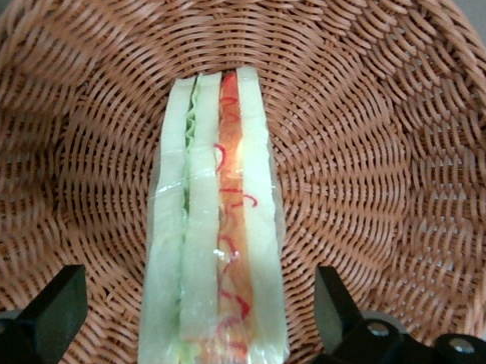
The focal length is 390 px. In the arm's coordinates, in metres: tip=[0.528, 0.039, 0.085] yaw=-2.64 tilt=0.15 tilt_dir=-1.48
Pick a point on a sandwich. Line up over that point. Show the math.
Sandwich: pixel (214, 232)
Where the gripper would land: (203, 271)
Gap right in the picture: about 0.004 m
Gap up in the picture: about 0.020 m
Picture right, in the arm's axes = (cos(yaw), sin(yaw)) = (cos(-2.64), sin(-2.64)) = (-0.877, -0.481)
Picture up, in the arm's axes = (-sin(yaw), cos(yaw)) = (0.481, -0.877)
Move = gap right * picture right + gap up * picture up = 0.004 * (-0.877, -0.481) + 0.020 * (0.481, -0.877) = (0.006, -0.019) m
New position = tip + move = (0.528, 0.039) + (0.006, -0.019) = (0.534, 0.020) m
Length of the move = sqrt(0.006^2 + (-0.019)^2) = 0.01992 m
Already lined up (within 0.02 m)? 0.01992 < 0.02, so yes
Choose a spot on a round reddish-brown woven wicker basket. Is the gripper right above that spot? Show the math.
Round reddish-brown woven wicker basket: pixel (390, 102)
Where the gripper would land: (203, 271)
Gap right in the picture: about 0.115 m
Gap up in the picture: about 0.077 m
Picture right, in the arm's axes = (cos(yaw), sin(yaw)) = (cos(-2.64), sin(-2.64)) = (-0.877, -0.481)
Picture up, in the arm's axes = (-sin(yaw), cos(yaw)) = (0.481, -0.877)
Move = gap right * picture right + gap up * picture up = 0.115 * (-0.877, -0.481) + 0.077 * (0.481, -0.877) = (-0.064, -0.123) m
New position = tip + move = (0.528, 0.039) + (-0.064, -0.123) = (0.464, -0.084) m
Length of the move = sqrt((-0.064)^2 + (-0.123)^2) = 0.139 m
Lined up (within 0.02 m)? 0.139 >= 0.02, so no
